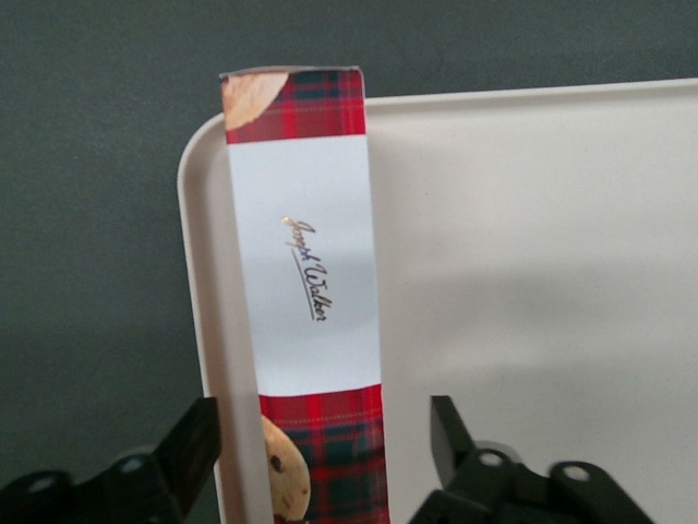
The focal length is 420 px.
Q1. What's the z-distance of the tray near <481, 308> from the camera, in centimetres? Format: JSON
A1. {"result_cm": 21.4}

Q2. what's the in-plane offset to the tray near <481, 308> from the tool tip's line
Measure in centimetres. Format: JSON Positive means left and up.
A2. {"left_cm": -7.8, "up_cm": 2.3}

